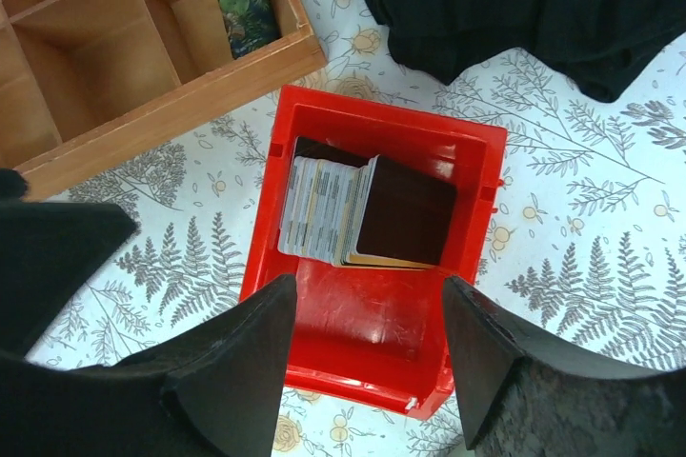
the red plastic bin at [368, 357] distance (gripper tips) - 6 in
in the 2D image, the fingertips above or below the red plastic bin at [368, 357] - above
